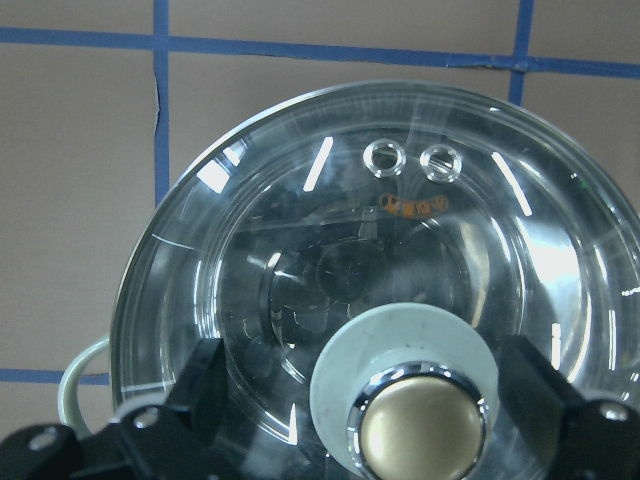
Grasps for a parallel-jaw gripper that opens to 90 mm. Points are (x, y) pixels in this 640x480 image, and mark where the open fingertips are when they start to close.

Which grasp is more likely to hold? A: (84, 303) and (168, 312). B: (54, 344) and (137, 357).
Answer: B

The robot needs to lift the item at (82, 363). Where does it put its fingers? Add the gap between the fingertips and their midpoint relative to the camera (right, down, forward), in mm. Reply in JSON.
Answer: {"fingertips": [[67, 357], [124, 361]], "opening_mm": 29, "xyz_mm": [-118, 62, 238]}

